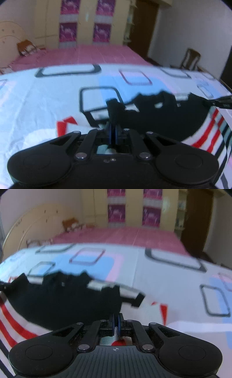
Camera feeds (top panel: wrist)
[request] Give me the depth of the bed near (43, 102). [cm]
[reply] Roughly 22.1 cm.
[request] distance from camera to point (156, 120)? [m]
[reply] Roughly 0.225 m.
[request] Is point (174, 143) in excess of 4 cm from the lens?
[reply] Yes.
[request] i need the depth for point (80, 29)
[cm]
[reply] Roughly 186.0 cm.
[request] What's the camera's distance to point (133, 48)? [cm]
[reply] Roughly 298.2 cm.
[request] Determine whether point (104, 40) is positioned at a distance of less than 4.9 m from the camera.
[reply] Yes.
